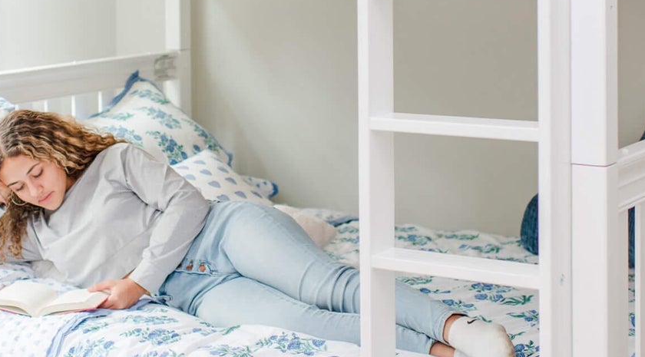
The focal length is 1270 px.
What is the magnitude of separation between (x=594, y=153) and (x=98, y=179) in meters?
1.31

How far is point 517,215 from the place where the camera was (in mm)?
3399

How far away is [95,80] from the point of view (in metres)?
3.48

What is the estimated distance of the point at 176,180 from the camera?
280 cm

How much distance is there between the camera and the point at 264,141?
3793mm

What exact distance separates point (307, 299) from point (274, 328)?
137 mm

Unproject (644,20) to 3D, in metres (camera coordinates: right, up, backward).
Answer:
(0.79, 0.39, -3.16)

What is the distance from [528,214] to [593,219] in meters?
1.15

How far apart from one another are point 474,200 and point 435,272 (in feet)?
5.17

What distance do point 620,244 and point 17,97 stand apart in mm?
1801

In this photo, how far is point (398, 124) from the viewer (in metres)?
1.93

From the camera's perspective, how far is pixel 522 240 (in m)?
3.09

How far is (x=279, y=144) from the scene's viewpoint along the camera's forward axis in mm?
3772

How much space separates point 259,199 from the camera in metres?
3.32

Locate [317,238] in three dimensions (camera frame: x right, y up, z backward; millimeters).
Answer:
(-14, -145, -3123)

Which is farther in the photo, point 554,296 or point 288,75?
point 288,75

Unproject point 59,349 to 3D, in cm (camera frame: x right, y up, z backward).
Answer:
(-50, -33, -241)

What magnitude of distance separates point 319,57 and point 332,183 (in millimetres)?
370

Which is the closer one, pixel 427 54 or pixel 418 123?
pixel 418 123

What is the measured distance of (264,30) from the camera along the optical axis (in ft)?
12.2
